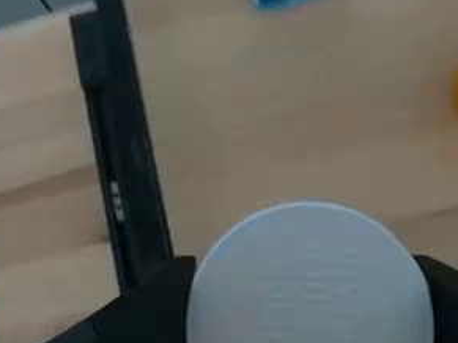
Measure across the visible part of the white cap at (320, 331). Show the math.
Physical size ≈ 4.5 cm
Edges: (186, 331), (433, 331)
Size in the image = 433 - 186 = 247 px
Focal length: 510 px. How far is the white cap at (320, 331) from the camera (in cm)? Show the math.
Distance = focal length * physical size / size in the image = 510 * 4.5 / 247 = 9.3 cm
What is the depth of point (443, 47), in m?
0.22
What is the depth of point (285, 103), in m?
0.23
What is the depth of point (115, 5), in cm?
21.1
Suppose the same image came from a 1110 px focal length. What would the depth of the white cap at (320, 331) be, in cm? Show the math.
Distance = focal length * physical size / size in the image = 1110 * 4.5 / 247 = 20.2 cm
